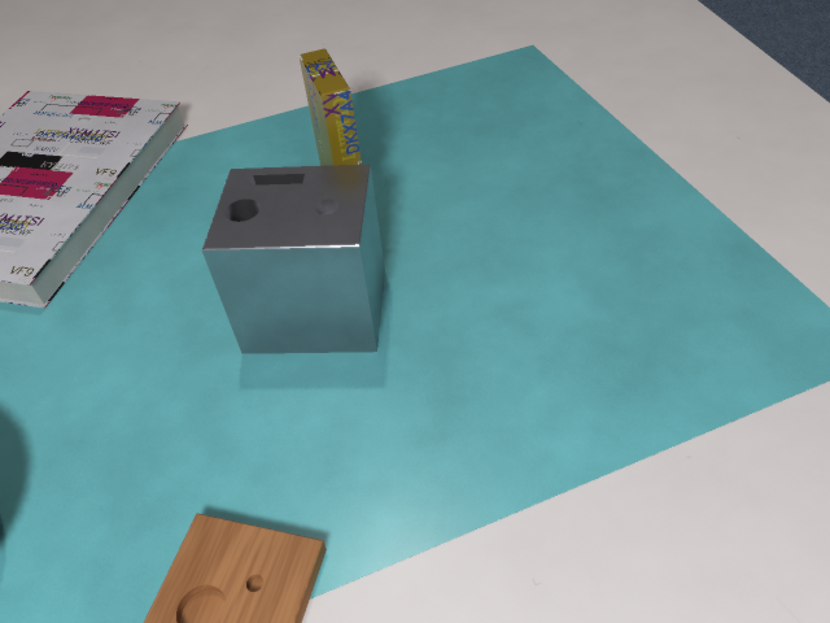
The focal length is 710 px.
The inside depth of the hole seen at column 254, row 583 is 0.4cm.
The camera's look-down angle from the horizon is 47 deg.
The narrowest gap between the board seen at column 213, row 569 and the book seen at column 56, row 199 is 18.4cm.
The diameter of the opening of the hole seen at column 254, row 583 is 0.7cm.
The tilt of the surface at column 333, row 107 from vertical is 0 deg.
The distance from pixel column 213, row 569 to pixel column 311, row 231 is 15.2cm.
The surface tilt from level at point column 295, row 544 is 0 deg.
